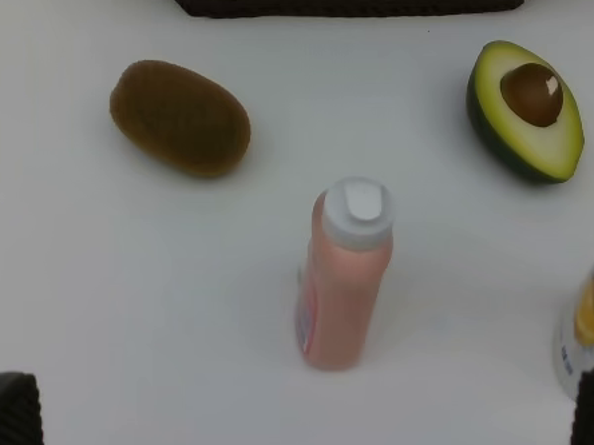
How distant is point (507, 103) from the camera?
17.61 inches

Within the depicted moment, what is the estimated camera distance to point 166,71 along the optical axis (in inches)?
17.24

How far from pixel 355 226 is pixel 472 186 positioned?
16.5 cm

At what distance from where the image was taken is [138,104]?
0.429 m

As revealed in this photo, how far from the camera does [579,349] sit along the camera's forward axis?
1.242ft

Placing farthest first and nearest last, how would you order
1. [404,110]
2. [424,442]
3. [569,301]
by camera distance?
[404,110] → [569,301] → [424,442]

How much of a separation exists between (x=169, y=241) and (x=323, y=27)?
0.598 ft

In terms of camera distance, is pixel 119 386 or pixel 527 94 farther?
pixel 527 94

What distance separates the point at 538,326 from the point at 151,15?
29.9 cm

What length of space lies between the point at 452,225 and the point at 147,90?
17.8 centimetres

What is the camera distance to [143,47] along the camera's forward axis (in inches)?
19.63

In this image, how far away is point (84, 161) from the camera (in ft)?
1.474

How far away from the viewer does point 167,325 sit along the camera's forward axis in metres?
0.397

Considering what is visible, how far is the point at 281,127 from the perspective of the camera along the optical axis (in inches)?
18.44

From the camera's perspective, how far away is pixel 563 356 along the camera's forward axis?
0.394 metres

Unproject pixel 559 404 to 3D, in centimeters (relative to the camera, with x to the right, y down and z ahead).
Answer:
(12.1, 8.4, 38.5)

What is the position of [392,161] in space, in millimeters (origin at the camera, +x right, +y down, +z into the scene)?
(54, -35, 459)

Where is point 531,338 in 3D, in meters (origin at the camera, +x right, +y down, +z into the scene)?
(0.114, 0.056, 0.402)

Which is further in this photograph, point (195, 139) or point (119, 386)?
point (195, 139)

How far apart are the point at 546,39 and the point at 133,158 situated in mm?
269

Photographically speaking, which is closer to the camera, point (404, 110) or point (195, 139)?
point (195, 139)

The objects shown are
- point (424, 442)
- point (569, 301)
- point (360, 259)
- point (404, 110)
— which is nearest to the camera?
point (360, 259)

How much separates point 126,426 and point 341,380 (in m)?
0.100
